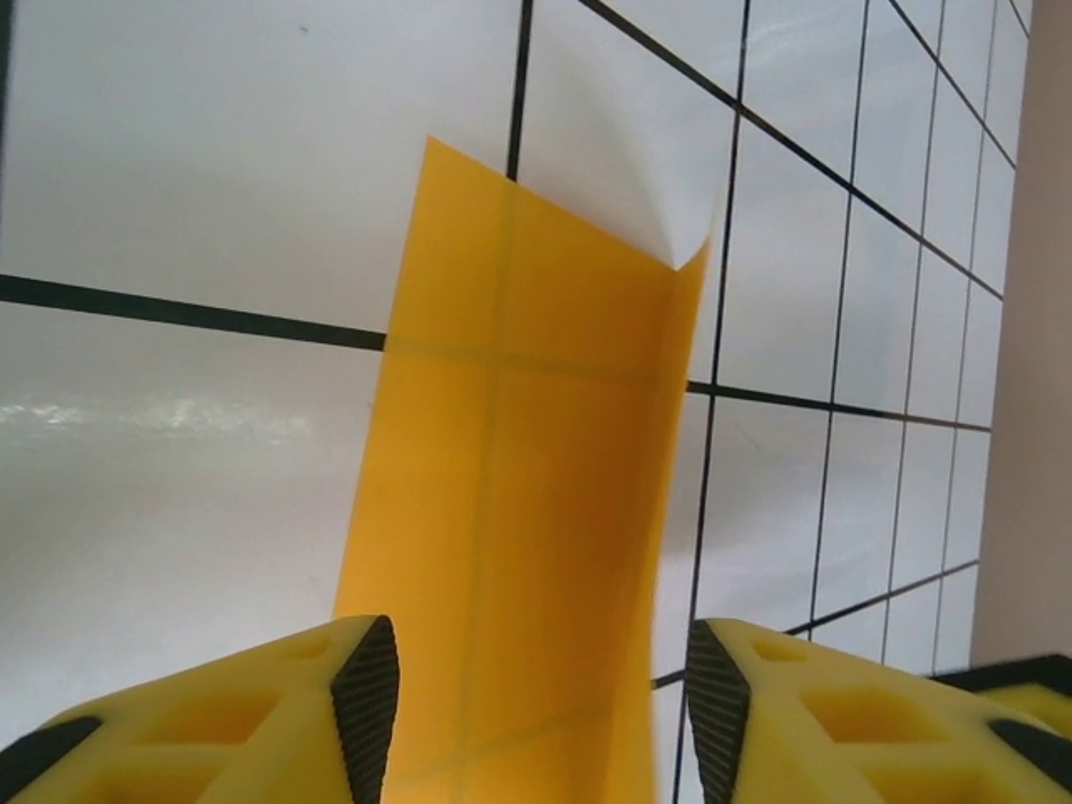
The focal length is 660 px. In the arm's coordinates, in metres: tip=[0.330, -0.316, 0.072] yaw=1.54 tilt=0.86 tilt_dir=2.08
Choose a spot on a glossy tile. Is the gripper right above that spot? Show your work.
Glossy tile: pixel (865, 444)
Spot straight below the gripper: (331, 556)
Offset right in the image ≈ 0.285 m
Offset up in the image ≈ 0.001 m
Image right, in the arm's axes = (cos(yaw), sin(yaw)) = (cos(1.54), sin(1.54)) = (0.031, 1.000)
Image up, in the arm's axes = (-sin(yaw), cos(yaw)) = (-1.000, 0.031)
Move = offset right · image right + offset up · image up = 0.285 · (0.031, 1.000) + 0.001 · (-1.000, 0.031) = (0.008, 0.285) m
Target = tip + move = (0.330, -0.316) + (0.008, 0.285) = (0.338, -0.031) m
Length of the move = √(0.008² + 0.285²) = 0.285 m
Lined up (within 0.02 m)? 0.285 ≥ 0.02, so no
